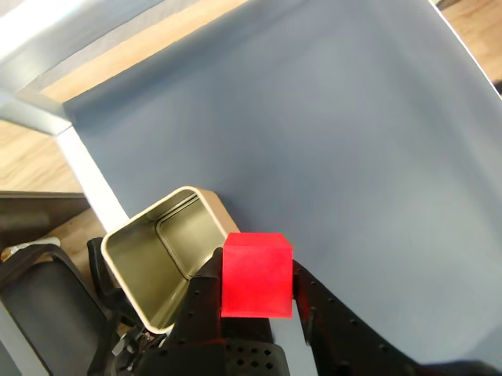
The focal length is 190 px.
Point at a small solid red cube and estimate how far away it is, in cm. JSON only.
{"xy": [256, 280], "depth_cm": 9.9}
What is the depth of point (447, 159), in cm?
20.3
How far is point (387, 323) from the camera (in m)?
0.229
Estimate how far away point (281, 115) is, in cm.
19.9
